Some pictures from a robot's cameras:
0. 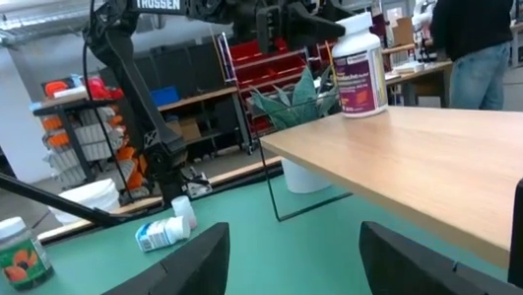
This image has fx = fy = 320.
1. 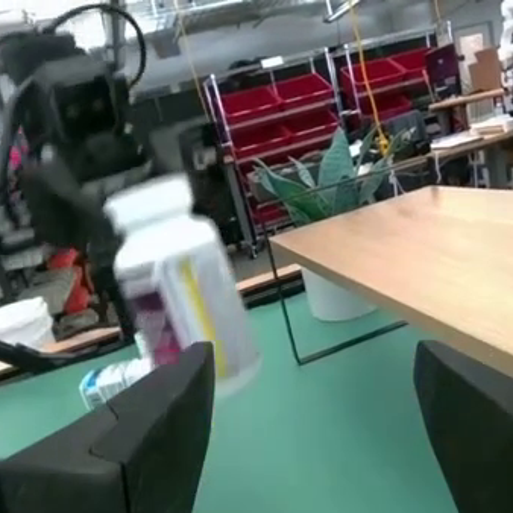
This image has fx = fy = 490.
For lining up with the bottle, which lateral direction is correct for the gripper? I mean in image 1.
left

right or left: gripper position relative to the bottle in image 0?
left

